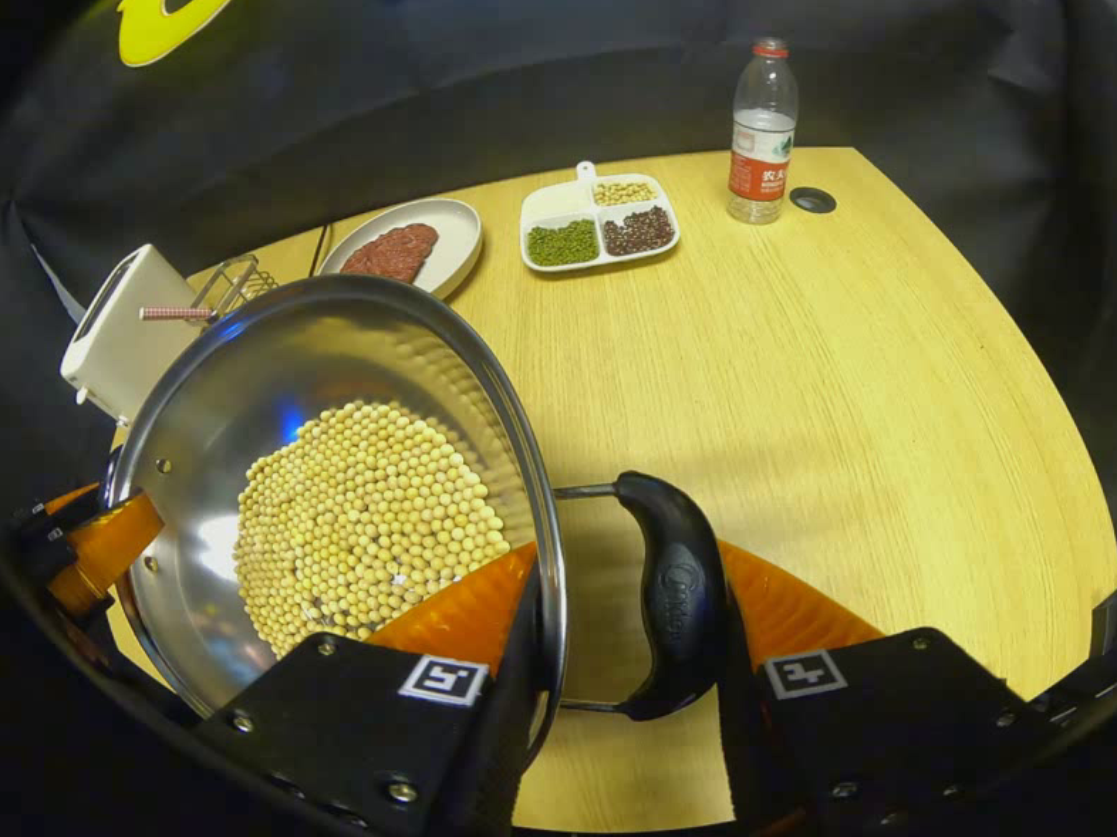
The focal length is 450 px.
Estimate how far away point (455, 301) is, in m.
0.422
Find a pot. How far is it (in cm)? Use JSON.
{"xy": [328, 348], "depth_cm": 18.8}
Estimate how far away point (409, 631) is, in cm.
7.7
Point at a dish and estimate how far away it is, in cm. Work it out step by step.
Pixel: (599, 220)
Edges: (519, 228), (669, 200)
Size in pixels = sqrt((669 - 519)^2 + (228 - 200)^2) = 153 px
Physical size ≈ 16.2 cm
Depth = focal length * physical size / size in pixels = 450 * 16.2 / 153 = 47.6 cm
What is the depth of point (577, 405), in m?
0.333
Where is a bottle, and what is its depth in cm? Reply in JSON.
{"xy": [762, 128], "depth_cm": 35.2}
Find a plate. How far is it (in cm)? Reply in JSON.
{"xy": [456, 239], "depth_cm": 47.2}
